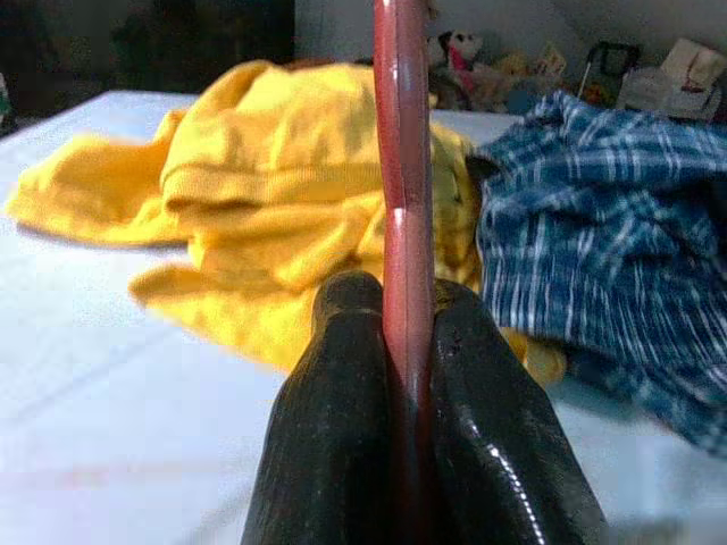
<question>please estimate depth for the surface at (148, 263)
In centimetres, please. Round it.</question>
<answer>27 cm.</answer>
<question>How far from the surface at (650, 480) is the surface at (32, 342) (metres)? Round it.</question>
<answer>0.27 m.</answer>
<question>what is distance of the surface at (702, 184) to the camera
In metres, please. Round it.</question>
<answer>0.20 m.</answer>
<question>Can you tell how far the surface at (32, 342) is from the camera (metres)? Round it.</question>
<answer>0.20 m.</answer>
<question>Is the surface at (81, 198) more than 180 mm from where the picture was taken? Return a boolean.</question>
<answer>True</answer>
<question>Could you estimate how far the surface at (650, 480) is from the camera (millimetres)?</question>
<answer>178 mm.</answer>
